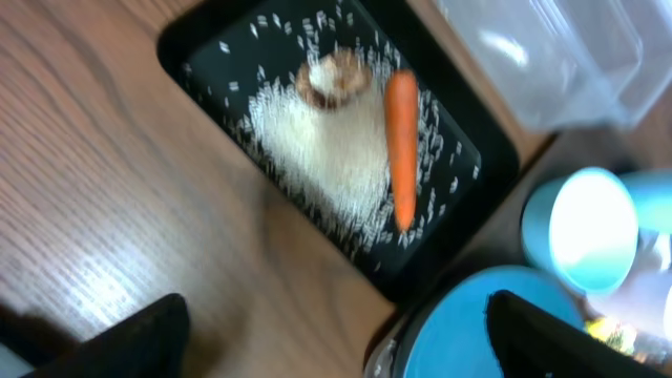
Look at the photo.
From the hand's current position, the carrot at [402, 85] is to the right.
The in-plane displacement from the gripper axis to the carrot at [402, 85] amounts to 5.4 centimeters to the right and 2.5 centimeters up.
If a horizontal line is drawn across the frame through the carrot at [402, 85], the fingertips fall below it.
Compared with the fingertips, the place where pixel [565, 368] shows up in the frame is lower.
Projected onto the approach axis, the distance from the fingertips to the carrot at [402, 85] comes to 22.4 centimeters.
